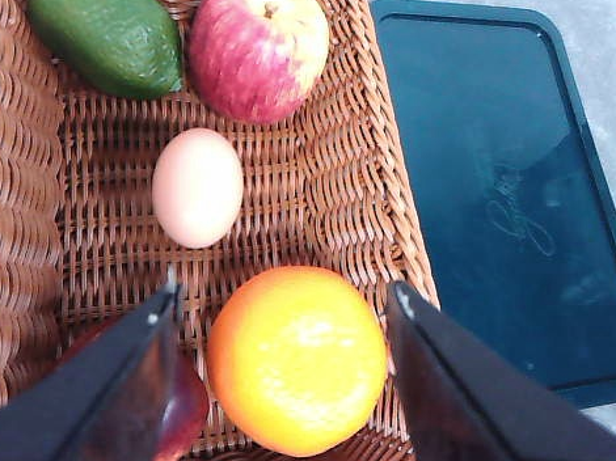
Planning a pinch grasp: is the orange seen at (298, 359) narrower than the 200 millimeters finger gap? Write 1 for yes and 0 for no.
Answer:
1
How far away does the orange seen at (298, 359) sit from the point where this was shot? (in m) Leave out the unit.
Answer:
0.239
